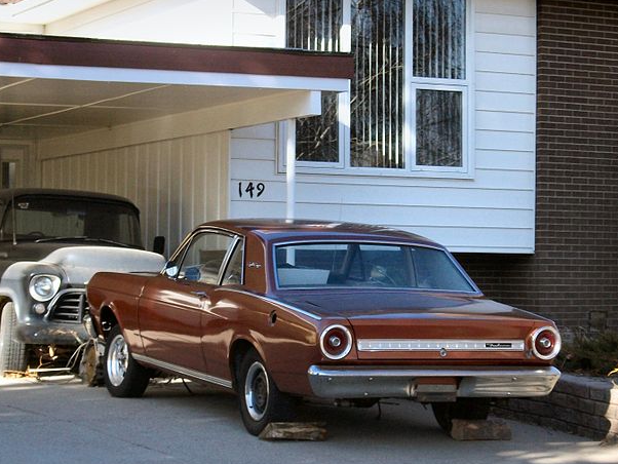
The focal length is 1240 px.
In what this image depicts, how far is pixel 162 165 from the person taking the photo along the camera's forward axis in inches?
598

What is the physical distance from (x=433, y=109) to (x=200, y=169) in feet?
9.68

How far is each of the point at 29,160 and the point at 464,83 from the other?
278 inches

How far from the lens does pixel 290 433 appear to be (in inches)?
340

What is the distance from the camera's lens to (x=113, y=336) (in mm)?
10955

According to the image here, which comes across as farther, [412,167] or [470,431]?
[412,167]

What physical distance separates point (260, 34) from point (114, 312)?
4.46 meters

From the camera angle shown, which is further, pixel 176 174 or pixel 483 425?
pixel 176 174

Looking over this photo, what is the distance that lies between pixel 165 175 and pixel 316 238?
6193 mm

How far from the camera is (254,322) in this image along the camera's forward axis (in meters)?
8.61

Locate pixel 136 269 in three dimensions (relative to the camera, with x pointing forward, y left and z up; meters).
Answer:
(12.43, 1.74, -0.38)

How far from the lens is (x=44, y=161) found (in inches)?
722

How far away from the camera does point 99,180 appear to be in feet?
55.2

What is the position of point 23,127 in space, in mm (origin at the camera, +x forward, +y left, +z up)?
(16621, 3854, 1405)

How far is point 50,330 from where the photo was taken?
466 inches

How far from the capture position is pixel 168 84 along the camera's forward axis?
38.4 feet

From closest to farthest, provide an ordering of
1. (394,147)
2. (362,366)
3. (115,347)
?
(362,366)
(115,347)
(394,147)

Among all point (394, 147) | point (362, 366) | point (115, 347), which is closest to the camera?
point (362, 366)

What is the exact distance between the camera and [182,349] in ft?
31.8

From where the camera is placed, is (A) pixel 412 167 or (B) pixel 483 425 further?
(A) pixel 412 167

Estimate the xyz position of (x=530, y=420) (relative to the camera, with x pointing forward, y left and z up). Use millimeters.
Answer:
(9993, -1774, -1511)

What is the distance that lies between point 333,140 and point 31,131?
16.5ft

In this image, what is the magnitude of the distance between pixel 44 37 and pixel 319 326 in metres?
4.44
